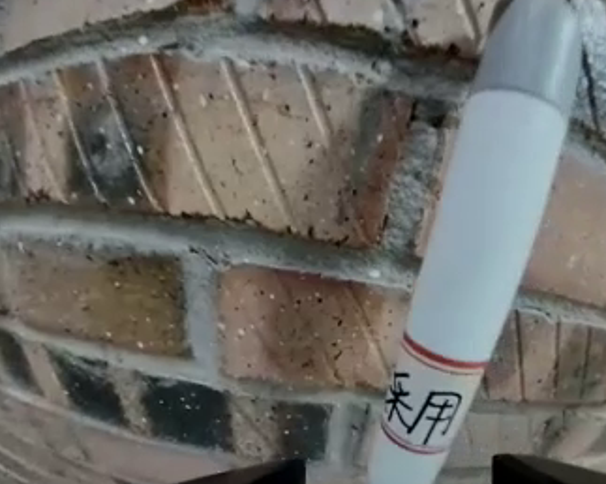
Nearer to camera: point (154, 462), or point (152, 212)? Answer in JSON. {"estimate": "point (152, 212)"}
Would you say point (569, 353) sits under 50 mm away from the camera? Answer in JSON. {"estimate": false}
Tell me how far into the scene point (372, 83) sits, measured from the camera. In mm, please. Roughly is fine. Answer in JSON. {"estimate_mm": 76}
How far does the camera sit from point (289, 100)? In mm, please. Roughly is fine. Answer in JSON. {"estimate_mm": 81}
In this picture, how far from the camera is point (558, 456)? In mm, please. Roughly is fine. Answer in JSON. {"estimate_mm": 100}
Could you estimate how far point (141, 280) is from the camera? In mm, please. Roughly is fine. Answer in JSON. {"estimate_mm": 104}
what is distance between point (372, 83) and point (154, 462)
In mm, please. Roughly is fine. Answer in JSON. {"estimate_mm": 217}
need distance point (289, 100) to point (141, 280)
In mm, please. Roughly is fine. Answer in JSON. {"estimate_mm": 79}
